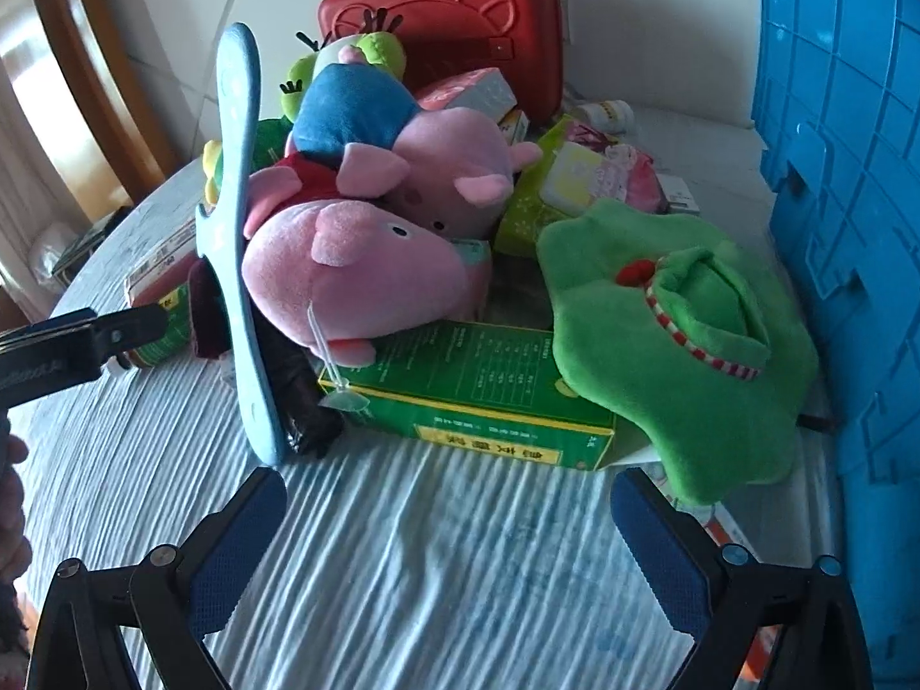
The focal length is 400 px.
Compute the position of the pigs relative to the camera in centimeters. Axis convention: x forward, y left, z up.

(17.2, 3.0, 4.0)

Tell me the coordinates of the green plush in the camera's frame of reference, where the axes are x forward, y left, z up, in centimeters.

(17.0, -11.5, 1.3)

